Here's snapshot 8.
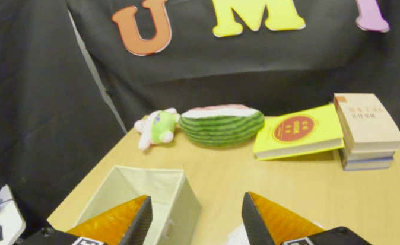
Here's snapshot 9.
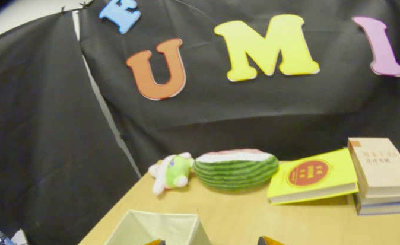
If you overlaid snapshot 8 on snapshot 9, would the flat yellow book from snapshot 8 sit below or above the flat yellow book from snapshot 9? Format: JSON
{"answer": "above"}

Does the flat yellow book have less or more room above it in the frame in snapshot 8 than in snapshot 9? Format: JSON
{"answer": "less"}

